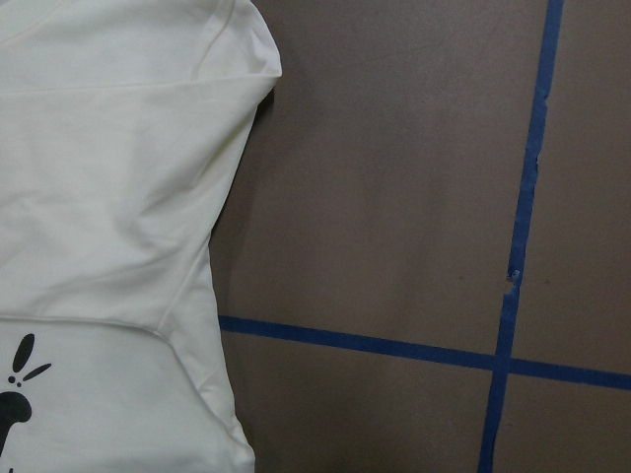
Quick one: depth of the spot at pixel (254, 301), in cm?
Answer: 30.2 centimeters.
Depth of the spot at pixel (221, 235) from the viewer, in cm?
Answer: 30.4 centimeters.
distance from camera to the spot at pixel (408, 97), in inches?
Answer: 11.8 inches.
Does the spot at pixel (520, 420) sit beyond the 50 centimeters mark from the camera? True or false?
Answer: False.
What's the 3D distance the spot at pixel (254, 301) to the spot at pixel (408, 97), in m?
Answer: 0.169 meters.
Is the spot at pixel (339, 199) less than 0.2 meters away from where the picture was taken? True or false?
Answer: False.
